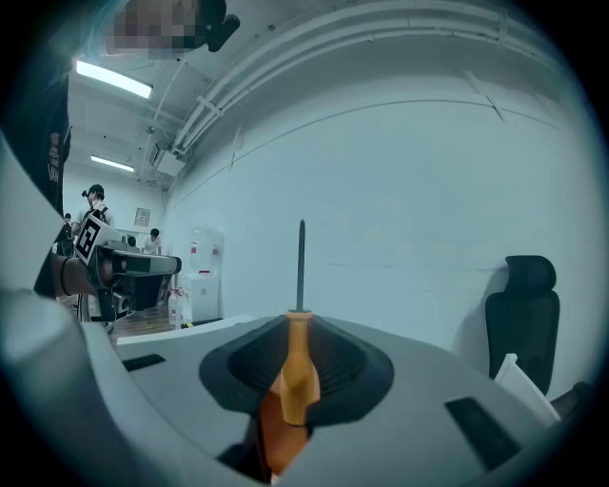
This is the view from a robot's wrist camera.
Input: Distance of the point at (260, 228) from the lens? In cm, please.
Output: 107.6
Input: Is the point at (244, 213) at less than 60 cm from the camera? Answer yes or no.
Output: no
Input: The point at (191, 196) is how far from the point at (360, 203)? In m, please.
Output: 2.723
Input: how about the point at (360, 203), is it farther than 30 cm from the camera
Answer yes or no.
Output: yes
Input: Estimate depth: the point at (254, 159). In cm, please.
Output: 124.7
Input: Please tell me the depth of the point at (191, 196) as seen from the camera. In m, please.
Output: 2.091
